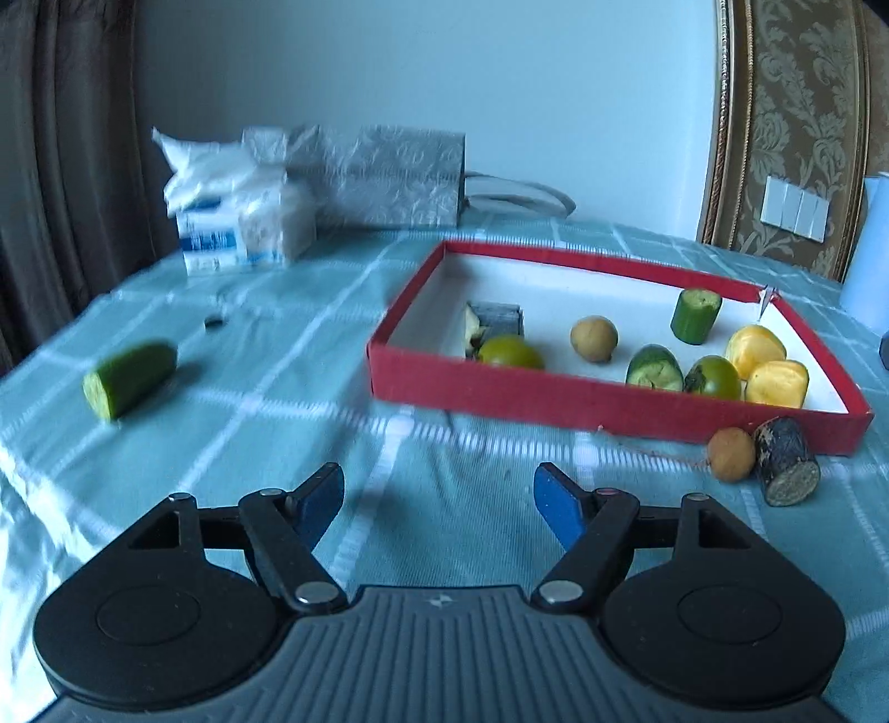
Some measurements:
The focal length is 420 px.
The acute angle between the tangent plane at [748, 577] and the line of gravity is 68°.
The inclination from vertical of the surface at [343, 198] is 26°.
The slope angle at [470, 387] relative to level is 86°.
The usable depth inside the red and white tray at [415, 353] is 1.2 in.
